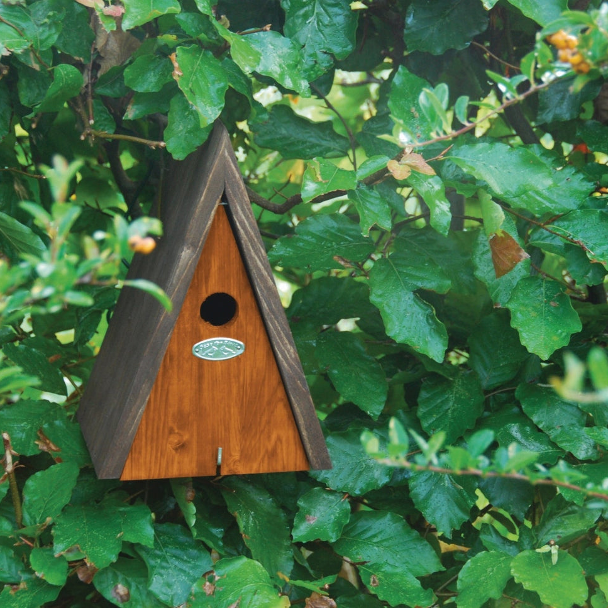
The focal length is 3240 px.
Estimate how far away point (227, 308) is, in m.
2.648
